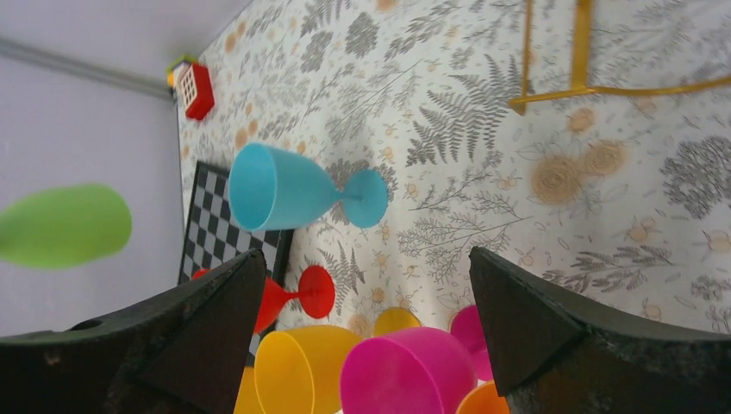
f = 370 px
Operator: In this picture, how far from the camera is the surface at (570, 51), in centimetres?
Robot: Roughly 33 cm from the viewpoint.
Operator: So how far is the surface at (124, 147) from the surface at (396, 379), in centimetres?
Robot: 86 cm or so.
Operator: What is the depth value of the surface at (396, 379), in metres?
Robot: 0.28 m or so.
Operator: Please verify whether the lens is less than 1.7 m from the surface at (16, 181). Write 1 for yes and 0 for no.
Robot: 1
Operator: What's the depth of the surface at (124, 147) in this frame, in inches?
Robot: Roughly 33 in.
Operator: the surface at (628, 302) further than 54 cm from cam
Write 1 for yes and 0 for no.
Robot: 0
